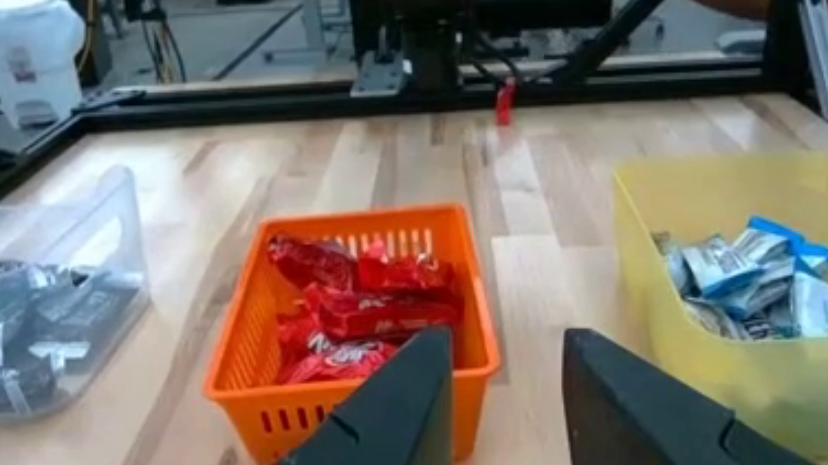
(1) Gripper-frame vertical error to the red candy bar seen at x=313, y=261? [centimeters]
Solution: 8.5 down
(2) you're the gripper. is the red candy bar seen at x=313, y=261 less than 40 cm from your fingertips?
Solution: Yep.
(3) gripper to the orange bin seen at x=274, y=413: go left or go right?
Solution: left
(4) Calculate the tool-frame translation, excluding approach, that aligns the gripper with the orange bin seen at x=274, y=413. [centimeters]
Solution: 7.5 left and 10.1 down
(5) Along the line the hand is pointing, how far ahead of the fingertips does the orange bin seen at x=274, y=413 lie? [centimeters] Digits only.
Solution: 13.5
